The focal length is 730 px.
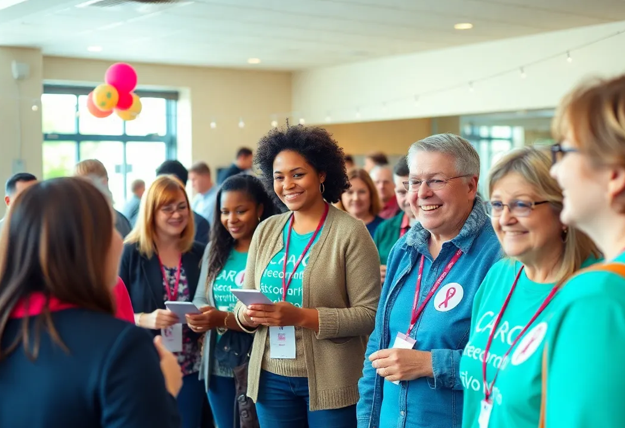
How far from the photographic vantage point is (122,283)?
225 centimetres

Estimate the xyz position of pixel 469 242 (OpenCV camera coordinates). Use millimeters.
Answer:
(444, 80, 2088)

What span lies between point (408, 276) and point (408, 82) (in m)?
7.37

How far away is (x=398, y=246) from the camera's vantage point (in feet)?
7.46

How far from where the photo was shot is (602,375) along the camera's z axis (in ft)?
3.27

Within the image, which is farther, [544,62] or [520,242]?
[544,62]

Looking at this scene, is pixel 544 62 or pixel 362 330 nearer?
pixel 362 330

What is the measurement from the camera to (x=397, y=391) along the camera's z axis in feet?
6.99

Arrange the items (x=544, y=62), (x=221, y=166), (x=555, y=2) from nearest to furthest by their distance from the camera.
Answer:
(x=555, y=2) < (x=544, y=62) < (x=221, y=166)

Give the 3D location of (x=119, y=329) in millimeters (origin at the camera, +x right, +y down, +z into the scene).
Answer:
(-328, 197, 1246)

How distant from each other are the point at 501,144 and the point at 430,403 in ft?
41.2

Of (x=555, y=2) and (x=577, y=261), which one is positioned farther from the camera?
(x=555, y=2)

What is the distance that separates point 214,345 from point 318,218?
0.88 meters

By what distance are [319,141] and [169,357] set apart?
1523 mm

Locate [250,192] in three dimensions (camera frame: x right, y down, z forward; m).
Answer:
(-0.29, -0.10, 3.36)

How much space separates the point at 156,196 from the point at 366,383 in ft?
5.42

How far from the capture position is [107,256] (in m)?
1.34

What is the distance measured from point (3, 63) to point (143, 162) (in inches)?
98.5

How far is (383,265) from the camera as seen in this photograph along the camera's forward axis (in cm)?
447

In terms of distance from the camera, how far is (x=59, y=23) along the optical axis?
6.81 metres

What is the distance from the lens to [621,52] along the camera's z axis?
7.19m

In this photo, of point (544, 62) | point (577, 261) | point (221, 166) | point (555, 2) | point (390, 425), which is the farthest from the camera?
point (221, 166)

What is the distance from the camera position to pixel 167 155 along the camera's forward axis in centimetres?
1032
